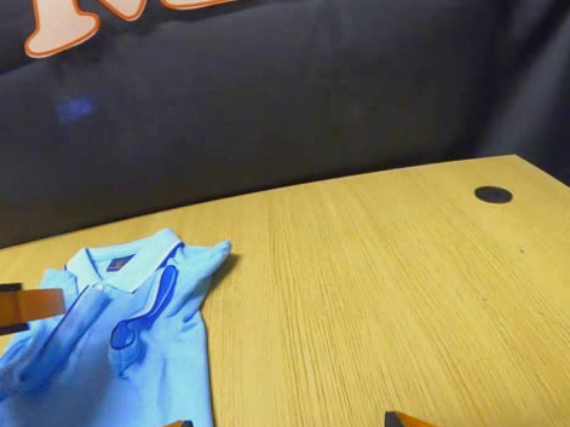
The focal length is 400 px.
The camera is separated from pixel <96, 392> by 26 centimetres.
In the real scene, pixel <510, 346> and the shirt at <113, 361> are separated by 33 centimetres, point to point.
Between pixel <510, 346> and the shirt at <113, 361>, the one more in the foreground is pixel <510, 346>.
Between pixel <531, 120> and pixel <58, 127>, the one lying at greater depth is pixel <531, 120>.
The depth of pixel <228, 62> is 50 centimetres.
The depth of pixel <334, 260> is 39 centimetres.
